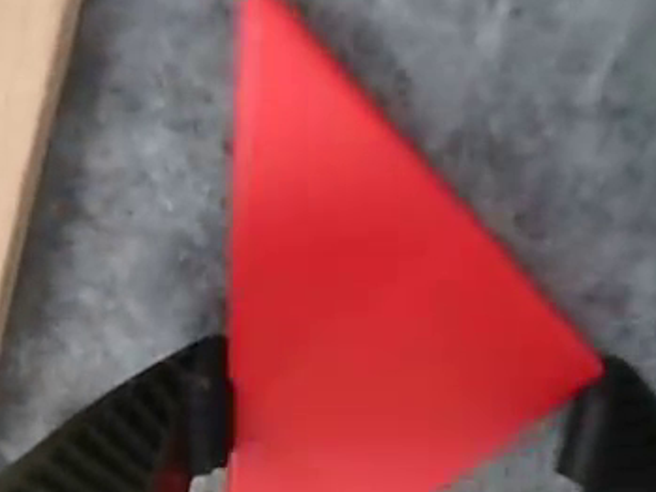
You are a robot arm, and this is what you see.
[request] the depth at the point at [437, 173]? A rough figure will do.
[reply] 103 millimeters
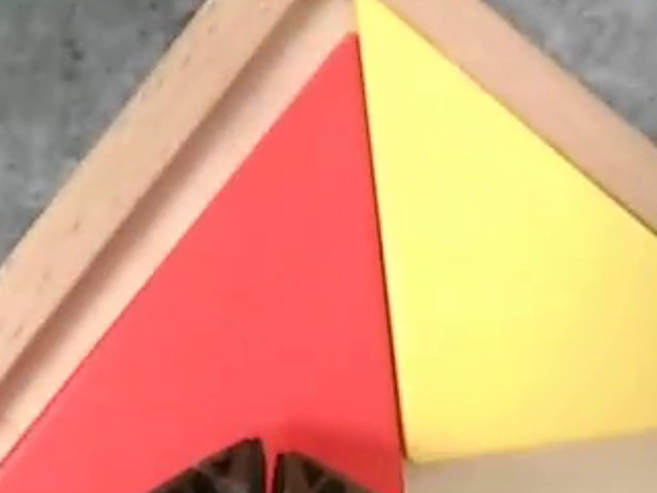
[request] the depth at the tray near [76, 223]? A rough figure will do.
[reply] 132 millimeters
